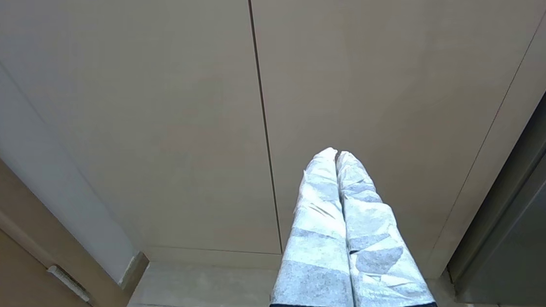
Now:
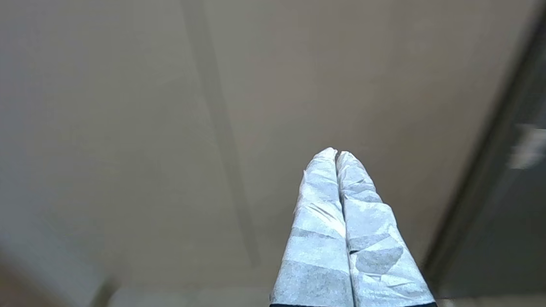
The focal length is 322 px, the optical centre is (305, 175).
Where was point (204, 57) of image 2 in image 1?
[258, 42]
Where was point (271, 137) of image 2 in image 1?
[312, 124]
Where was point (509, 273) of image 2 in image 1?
[537, 282]
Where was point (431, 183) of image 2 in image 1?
[464, 182]
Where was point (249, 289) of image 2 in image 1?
[273, 272]
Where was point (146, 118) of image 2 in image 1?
[198, 97]
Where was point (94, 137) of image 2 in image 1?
[149, 112]
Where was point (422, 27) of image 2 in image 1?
[472, 24]
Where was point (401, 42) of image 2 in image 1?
[449, 37]
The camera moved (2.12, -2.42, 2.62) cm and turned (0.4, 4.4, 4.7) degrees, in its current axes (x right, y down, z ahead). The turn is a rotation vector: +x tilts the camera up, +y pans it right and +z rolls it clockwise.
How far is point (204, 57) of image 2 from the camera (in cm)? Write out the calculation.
Same point in image 1: (258, 42)
Lens distortion: small
With the camera's turn undone = (258, 42) rotated by (-0.4, -4.4, -4.7) degrees = (222, 48)
Disparity in x = 222 − 204 = 18 px
Pixels from centre = 222 − 305 = -83 px
Depth = (focal length × move right − pixels from centre × move ahead) ÷ disparity = (322 × 2.12 − (-83) × 2.62) ÷ 18 = (682.64 − (-217.46)) ÷ 18 = 900.1 ÷ 18 = 50.0 cm
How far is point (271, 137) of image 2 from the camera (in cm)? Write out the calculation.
Same point in image 1: (312, 124)
Lens distortion: small
With the camera's turn undone = (312, 124) rotated by (-0.4, -4.4, -4.7) degrees = (283, 127)
Disparity in x = 283 − 271 = 12 px
Pixels from centre = 283 − 305 = -22 px
Depth = (focal length × move right − pixels from centre × move ahead) ÷ disparity = (322 × 2.12 − (-22) × 2.62) ÷ 12 = (682.64 − (-57.64)) ÷ 12 = 740.28 ÷ 12 = 61.7 cm
